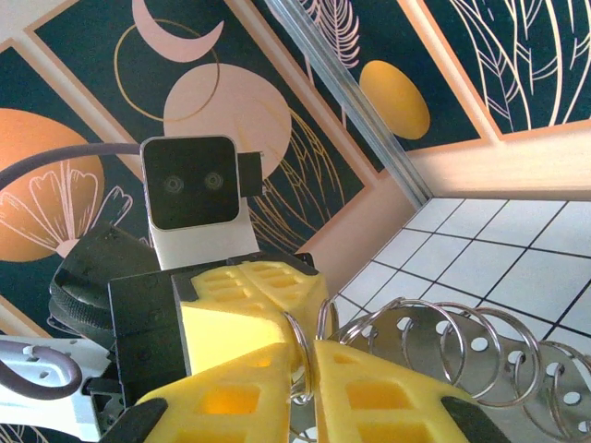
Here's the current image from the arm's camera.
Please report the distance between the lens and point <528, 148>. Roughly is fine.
55 cm

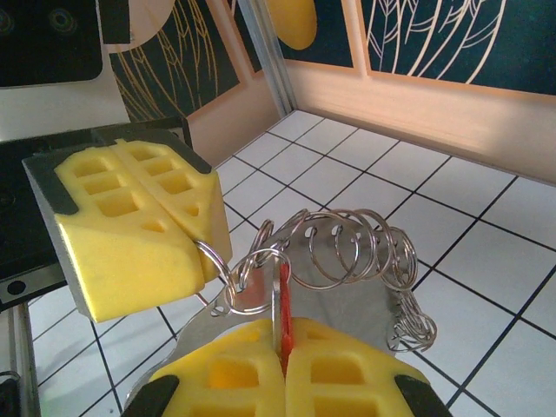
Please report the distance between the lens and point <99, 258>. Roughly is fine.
9 cm

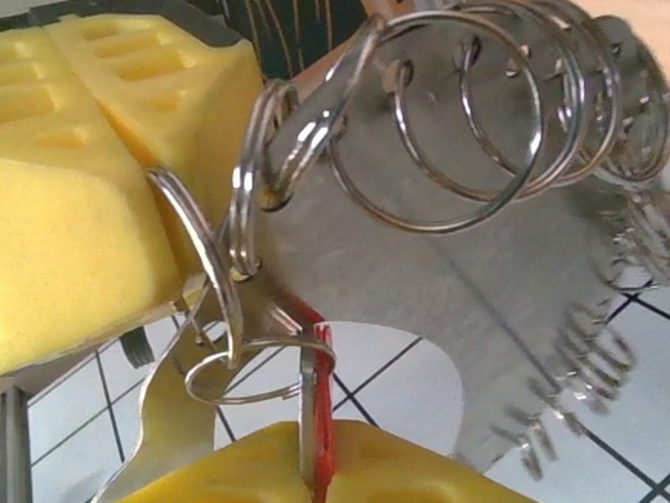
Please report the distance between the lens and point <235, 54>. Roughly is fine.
9 cm

